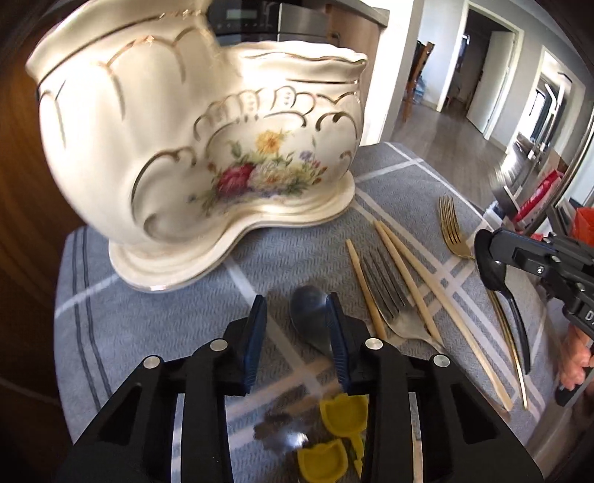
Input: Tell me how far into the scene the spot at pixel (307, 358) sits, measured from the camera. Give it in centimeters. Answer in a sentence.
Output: It's roughly 11.2 centimetres from the lens.
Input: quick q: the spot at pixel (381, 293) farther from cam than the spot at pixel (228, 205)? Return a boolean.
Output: True
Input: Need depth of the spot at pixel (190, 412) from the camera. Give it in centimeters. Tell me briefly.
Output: About 4.5 centimetres.
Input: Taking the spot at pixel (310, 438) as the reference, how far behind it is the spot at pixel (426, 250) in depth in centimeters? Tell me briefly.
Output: Just about 8.0 centimetres.
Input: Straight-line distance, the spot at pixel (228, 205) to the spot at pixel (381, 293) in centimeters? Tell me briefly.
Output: approx 10.7 centimetres
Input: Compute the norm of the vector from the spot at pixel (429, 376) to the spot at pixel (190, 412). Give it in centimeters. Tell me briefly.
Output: Around 7.7 centimetres.
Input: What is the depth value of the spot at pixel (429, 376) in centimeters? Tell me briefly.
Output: Somewhere near 5.9 centimetres.
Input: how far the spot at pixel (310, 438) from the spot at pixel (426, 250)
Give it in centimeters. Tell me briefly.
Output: Straight line: 15.7 centimetres.
